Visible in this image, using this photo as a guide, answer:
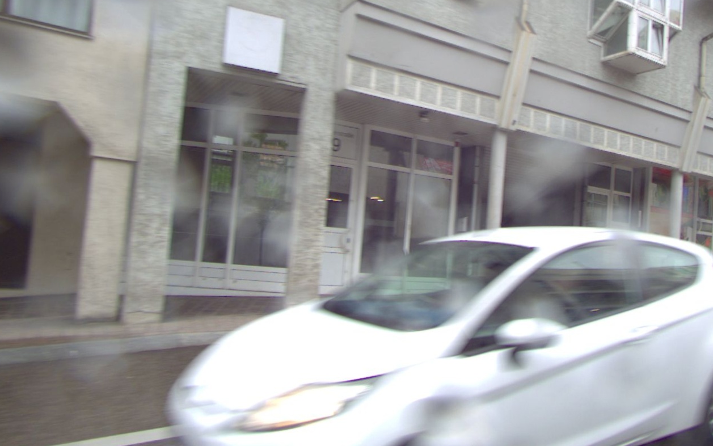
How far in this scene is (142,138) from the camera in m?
7.89

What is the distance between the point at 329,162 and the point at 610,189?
8.14 meters

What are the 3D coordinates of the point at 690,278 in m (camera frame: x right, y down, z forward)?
(2.25, 0.36, 3.58)

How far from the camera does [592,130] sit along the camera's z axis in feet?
36.1

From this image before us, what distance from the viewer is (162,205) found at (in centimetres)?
797

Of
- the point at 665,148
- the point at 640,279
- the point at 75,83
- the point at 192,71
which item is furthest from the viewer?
the point at 665,148

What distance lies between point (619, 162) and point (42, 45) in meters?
13.1

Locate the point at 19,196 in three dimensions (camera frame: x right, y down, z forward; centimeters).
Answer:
(-570, -45, 1007)

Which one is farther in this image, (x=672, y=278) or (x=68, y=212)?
(x=68, y=212)

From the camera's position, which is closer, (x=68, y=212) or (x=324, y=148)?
(x=324, y=148)

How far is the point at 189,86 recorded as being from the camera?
9.52 m

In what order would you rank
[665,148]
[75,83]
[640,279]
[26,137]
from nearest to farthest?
[640,279]
[75,83]
[26,137]
[665,148]

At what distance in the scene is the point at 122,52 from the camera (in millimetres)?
7957

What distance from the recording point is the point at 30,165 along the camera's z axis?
1012 centimetres

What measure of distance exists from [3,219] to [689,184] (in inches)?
669

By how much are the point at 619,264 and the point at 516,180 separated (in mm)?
10926

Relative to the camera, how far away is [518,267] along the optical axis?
14.0 feet

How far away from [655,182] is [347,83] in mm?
10936

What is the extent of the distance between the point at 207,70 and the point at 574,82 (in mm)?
6773

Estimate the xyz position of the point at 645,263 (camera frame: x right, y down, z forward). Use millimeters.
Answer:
(1876, 250, 3473)

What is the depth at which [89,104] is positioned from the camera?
25.7 ft

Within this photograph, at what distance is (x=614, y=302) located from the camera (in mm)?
3637

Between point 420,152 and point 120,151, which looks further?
point 420,152
